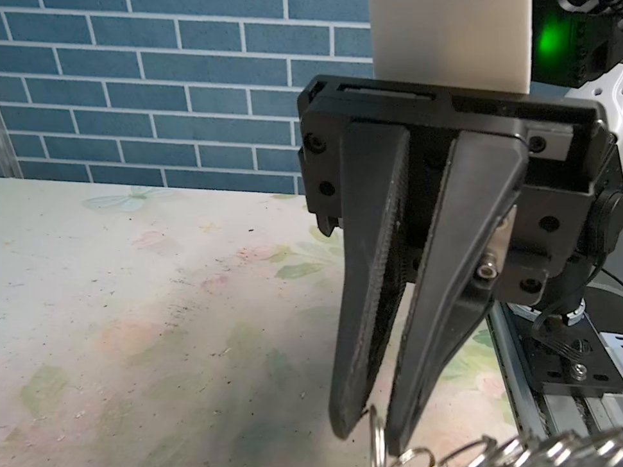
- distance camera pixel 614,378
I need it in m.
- About 0.294 m
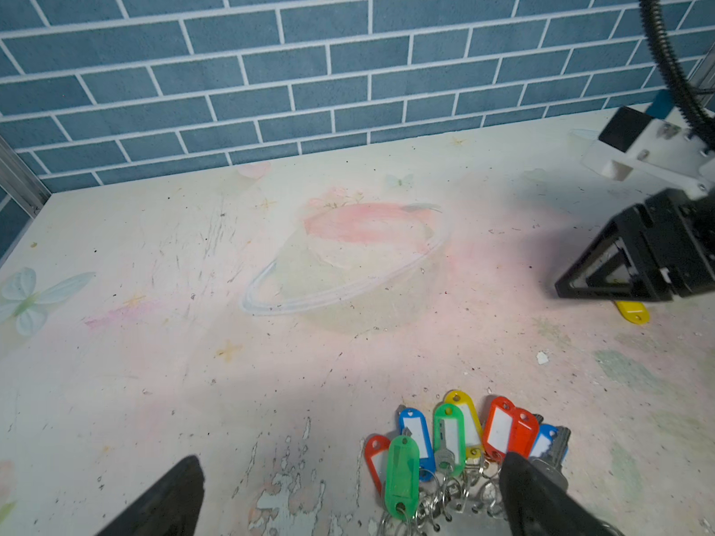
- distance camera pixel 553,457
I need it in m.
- About 0.216 m
